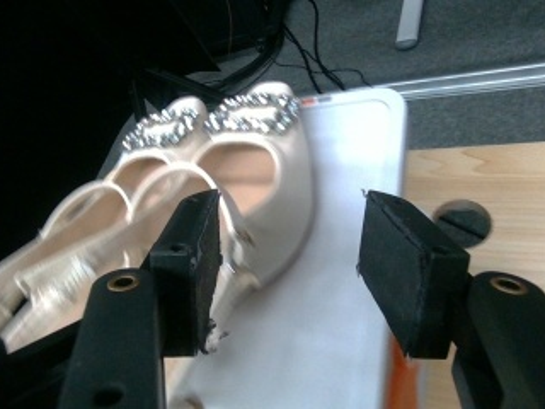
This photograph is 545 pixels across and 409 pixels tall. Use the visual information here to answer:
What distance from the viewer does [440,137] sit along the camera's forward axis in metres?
1.100

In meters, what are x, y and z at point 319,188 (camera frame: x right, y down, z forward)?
(0.028, -0.010, 0.223)

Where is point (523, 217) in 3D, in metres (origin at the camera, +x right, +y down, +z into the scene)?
(0.216, 0.011, 0.326)

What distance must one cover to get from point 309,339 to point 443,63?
1251 millimetres

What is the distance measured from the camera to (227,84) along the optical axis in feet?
5.310

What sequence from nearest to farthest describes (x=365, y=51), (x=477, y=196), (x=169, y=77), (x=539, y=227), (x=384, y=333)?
1. (x=384, y=333)
2. (x=539, y=227)
3. (x=477, y=196)
4. (x=169, y=77)
5. (x=365, y=51)

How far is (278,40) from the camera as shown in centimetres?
160.9

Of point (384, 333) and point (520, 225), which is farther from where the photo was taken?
point (520, 225)

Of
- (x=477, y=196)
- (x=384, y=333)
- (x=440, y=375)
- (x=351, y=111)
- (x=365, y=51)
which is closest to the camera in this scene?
(x=384, y=333)

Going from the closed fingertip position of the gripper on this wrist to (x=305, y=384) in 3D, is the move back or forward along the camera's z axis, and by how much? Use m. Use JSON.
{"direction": "forward", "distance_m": 0.061}

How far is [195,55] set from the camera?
151.0cm

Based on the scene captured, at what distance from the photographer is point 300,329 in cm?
18.8

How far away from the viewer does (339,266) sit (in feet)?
0.641

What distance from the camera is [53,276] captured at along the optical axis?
16.0 centimetres

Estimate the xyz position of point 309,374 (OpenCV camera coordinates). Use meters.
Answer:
(0.017, 0.080, 0.175)

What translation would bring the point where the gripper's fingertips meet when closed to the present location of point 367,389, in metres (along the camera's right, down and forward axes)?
(0.038, 0.074, 0.050)

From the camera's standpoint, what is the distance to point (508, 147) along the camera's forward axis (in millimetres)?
361

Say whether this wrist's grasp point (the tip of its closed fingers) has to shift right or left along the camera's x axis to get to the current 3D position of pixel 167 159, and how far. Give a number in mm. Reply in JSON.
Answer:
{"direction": "left", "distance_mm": 70}

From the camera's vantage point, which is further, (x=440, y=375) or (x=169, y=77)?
(x=169, y=77)

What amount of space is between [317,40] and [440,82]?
567 mm

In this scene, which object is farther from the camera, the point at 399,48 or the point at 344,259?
the point at 399,48

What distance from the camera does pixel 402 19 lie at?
1.325 meters

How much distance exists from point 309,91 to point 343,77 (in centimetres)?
13.1

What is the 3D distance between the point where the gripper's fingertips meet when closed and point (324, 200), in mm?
109

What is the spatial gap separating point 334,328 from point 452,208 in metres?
0.237

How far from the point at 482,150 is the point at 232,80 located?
1.386 m

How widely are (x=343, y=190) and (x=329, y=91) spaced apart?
3.994ft
